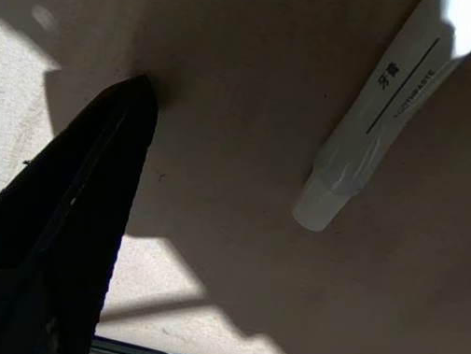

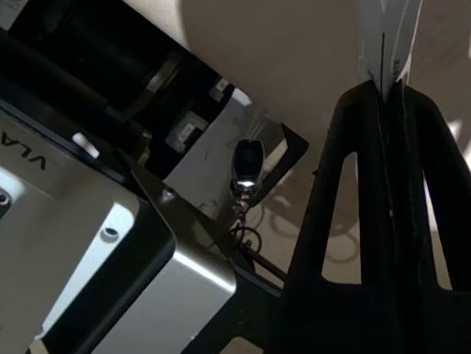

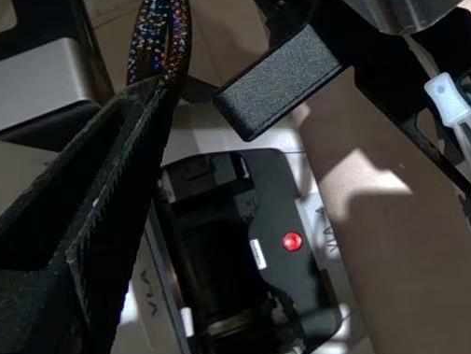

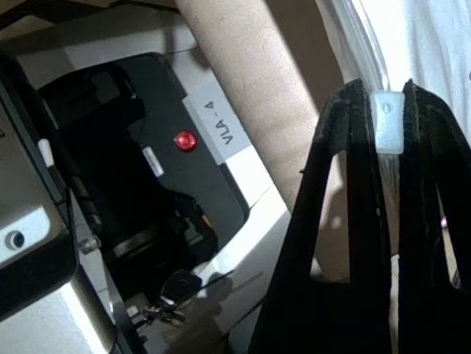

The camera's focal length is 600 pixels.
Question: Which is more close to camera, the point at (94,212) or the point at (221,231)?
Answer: the point at (94,212)

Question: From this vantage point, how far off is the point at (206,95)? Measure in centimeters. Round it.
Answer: 87 centimeters

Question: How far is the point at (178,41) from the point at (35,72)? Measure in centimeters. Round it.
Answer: 20 centimeters

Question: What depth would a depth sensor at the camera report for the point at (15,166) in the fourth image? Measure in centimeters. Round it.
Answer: 40 centimeters

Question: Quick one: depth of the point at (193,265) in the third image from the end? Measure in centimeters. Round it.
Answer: 43 centimeters

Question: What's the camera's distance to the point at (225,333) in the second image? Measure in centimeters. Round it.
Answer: 46 centimeters

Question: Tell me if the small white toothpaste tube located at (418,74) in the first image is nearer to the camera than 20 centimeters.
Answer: yes

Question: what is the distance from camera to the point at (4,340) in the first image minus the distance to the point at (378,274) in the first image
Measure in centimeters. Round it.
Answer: -8 centimeters

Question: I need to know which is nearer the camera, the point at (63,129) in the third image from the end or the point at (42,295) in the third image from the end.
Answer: the point at (42,295) in the third image from the end

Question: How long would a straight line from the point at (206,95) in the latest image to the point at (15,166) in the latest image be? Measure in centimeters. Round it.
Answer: 49 centimeters

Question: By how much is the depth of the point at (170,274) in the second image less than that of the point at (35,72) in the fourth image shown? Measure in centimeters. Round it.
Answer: 45 centimeters

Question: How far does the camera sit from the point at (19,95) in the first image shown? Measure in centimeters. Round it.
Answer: 13 centimeters

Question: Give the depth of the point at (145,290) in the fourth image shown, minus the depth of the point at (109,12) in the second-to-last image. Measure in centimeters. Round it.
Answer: -40 centimeters

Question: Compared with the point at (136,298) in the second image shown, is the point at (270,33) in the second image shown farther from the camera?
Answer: no

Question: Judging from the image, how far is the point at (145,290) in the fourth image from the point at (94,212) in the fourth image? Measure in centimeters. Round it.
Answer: 38 centimeters

